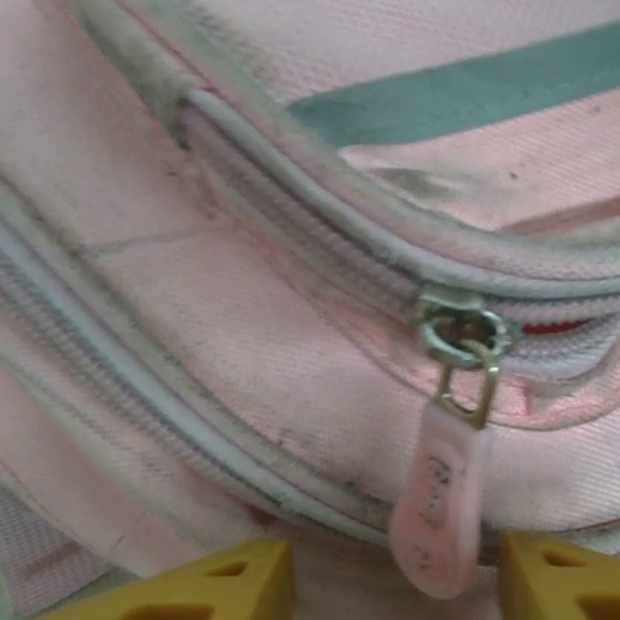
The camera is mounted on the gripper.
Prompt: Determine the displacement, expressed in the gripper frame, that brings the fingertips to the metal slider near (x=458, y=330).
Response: Right by 0.9 centimeters, up by 3.9 centimeters, forward by 0.3 centimeters

